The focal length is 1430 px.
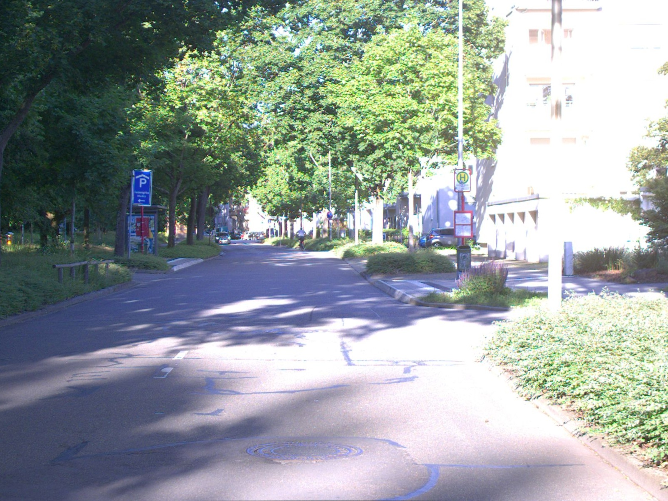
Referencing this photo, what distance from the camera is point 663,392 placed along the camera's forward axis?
9.82 metres

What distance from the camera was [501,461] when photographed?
30.9 feet

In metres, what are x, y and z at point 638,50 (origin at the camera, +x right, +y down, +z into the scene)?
(15.07, -9.86, 71.06)

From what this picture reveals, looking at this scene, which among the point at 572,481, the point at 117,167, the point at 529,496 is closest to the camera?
the point at 529,496

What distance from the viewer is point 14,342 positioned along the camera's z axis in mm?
19720

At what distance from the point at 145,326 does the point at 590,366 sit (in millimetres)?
11866

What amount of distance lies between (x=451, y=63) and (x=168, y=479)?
1529 inches

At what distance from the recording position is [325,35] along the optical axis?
69321 millimetres

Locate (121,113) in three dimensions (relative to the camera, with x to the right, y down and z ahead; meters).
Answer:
(-6.08, -3.89, 40.81)

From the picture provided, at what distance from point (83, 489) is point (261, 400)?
4.39m

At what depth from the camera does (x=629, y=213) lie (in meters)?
51.4

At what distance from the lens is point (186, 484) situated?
27.8ft

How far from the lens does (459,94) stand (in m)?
45.3

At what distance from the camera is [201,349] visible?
17944mm

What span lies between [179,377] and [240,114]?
62.1m

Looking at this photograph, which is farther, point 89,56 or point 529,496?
point 89,56

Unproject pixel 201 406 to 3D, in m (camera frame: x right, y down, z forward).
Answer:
(-1.14, 1.33, 12.29)

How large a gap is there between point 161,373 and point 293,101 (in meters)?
53.2

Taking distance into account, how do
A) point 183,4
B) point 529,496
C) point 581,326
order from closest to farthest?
point 529,496, point 581,326, point 183,4

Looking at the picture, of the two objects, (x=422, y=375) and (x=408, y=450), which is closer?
(x=408, y=450)

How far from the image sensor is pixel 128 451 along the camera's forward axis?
32.1 feet

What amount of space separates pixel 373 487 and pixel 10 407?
4.93m
